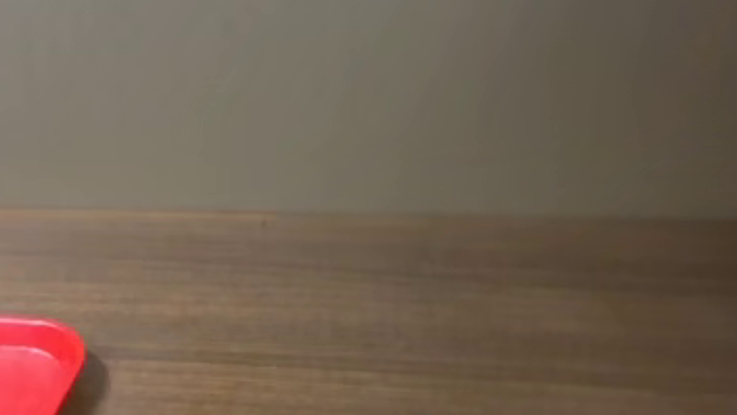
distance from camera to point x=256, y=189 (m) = 0.612
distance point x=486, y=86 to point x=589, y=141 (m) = 0.105
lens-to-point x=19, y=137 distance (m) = 0.570
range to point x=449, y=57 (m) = 0.582
